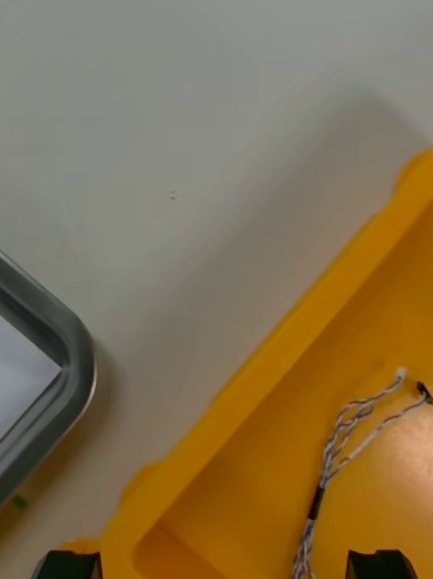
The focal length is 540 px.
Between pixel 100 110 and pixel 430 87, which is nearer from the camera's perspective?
pixel 100 110

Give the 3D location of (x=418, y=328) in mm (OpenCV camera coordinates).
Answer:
(123, 24, 327)

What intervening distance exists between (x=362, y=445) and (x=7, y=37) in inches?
12.06

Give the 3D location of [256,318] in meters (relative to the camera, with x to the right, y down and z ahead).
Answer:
(0.024, 0.017, 0.316)

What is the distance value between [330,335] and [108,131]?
0.571ft

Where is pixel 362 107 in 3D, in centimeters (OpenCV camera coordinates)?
(8.8, -11.0, 32.8)

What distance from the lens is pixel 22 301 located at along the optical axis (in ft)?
0.888

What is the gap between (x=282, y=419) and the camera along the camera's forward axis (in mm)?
314

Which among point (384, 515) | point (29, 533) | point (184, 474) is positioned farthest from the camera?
point (384, 515)

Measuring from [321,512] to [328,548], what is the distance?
22mm

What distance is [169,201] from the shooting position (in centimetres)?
31.2

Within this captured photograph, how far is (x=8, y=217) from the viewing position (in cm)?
30.1

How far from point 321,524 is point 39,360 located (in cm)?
18.9

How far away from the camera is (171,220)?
31.2 cm

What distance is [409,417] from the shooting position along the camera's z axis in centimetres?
32.4

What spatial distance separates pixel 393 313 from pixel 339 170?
92 mm

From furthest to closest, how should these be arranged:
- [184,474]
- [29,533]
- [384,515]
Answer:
1. [384,515]
2. [29,533]
3. [184,474]

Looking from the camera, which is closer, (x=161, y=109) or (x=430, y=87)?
(x=161, y=109)

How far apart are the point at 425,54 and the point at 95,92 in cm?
20.3

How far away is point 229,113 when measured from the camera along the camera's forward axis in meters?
0.318

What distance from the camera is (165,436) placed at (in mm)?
308

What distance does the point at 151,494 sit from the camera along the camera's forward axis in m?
0.240

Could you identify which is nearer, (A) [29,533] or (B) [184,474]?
(B) [184,474]
